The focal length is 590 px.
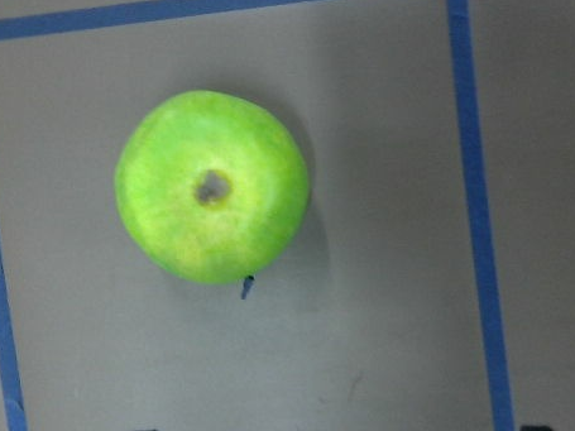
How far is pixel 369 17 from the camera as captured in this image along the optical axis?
0.278m

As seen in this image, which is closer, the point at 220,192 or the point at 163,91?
the point at 220,192

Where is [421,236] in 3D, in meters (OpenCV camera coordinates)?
(0.064, 0.010, 0.281)

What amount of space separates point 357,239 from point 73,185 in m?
0.140

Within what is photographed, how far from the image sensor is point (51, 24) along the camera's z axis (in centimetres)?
28.5

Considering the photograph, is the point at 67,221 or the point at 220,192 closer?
the point at 220,192

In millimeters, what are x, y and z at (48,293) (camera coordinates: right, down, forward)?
(-118, 39, 290)

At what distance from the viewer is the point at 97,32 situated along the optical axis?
28.4 centimetres

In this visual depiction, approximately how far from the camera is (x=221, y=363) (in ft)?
0.943

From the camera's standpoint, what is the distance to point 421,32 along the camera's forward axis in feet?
0.911

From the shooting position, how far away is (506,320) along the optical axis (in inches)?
11.05

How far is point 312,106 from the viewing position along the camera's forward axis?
11.05 inches

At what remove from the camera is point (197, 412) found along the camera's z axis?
0.948 feet

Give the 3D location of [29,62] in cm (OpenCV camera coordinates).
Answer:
(-12.5, -7.4, 28.6)

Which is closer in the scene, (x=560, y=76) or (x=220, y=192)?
(x=220, y=192)

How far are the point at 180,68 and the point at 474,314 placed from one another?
0.184m

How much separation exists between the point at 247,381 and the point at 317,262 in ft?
0.225

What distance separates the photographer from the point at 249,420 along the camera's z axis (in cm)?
28.8

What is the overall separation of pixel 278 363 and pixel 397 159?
11.5 centimetres

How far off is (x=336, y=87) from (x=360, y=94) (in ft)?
0.039

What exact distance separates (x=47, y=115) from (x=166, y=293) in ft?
0.341
